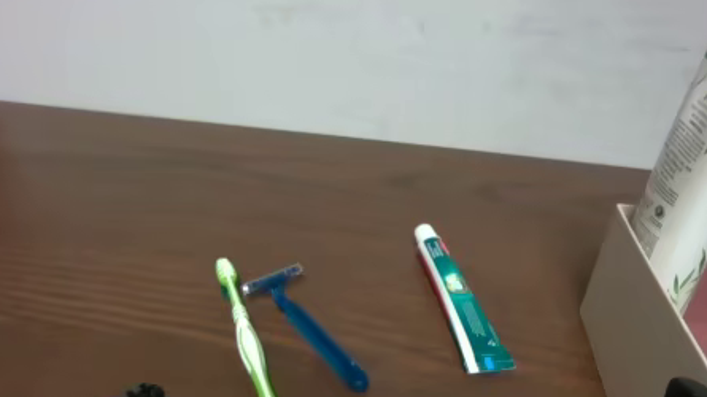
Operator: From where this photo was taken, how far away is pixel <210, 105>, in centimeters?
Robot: About 64.2 centimeters.
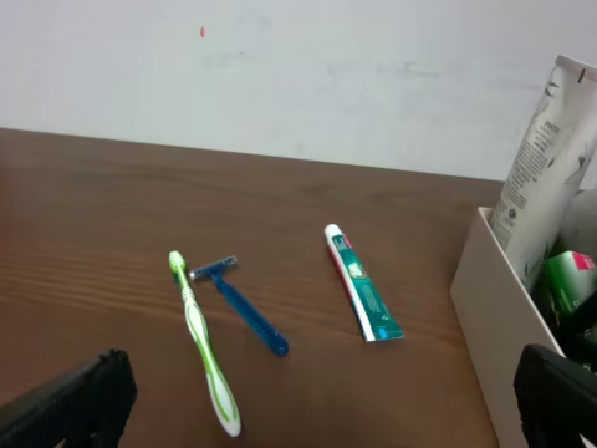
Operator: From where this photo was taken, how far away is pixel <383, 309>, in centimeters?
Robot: About 33.5 centimeters.
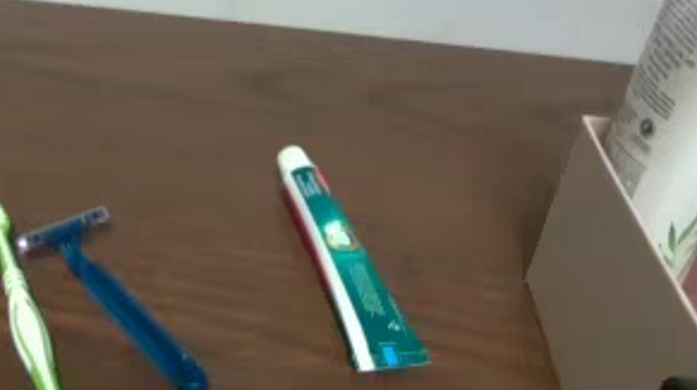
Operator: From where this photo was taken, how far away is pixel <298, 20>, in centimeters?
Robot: About 60.8 centimeters.
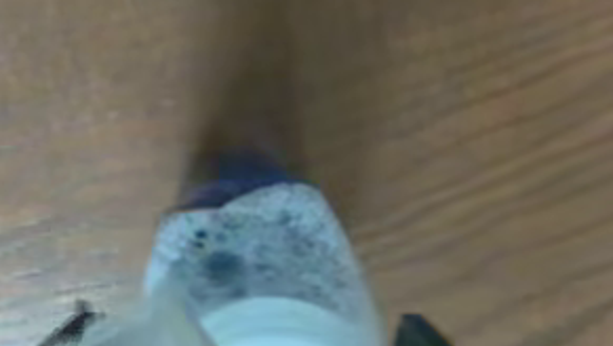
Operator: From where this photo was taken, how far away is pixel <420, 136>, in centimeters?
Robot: About 22.8 centimeters.
